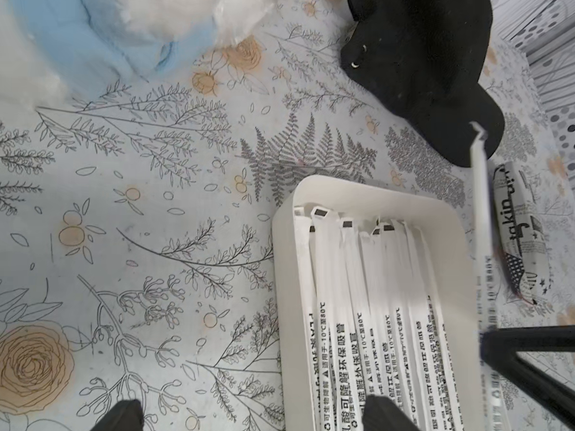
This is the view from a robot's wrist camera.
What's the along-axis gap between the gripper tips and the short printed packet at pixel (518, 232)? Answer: 26.2 cm.
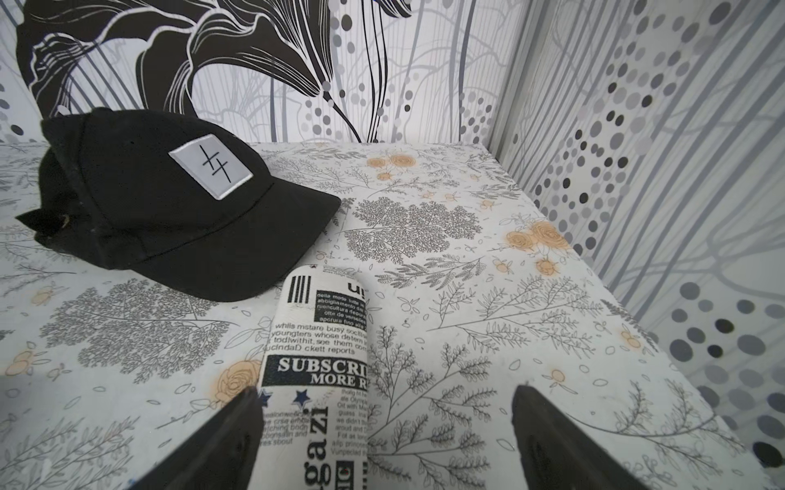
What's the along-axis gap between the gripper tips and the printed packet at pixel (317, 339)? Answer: 5.8 cm.
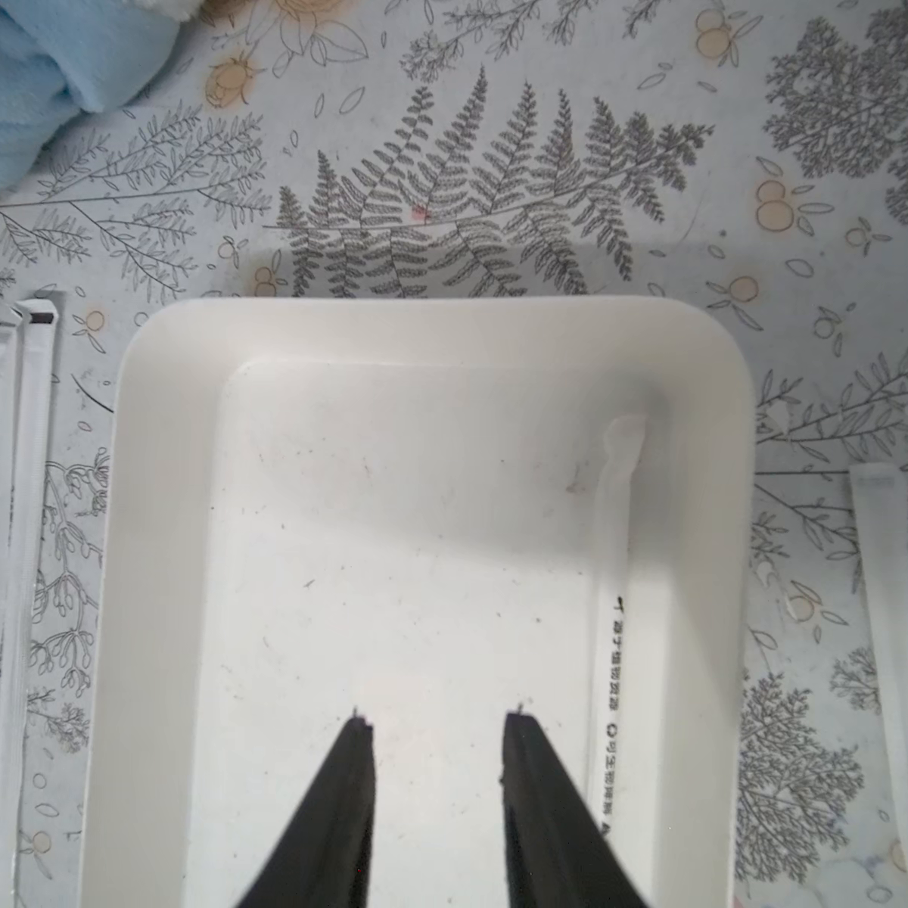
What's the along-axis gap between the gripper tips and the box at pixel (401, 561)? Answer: 8.3 cm.
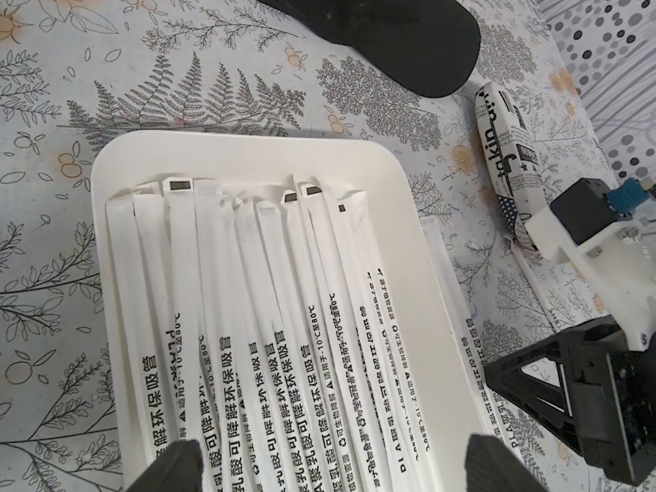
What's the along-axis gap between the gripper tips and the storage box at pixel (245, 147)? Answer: 15.5 cm.
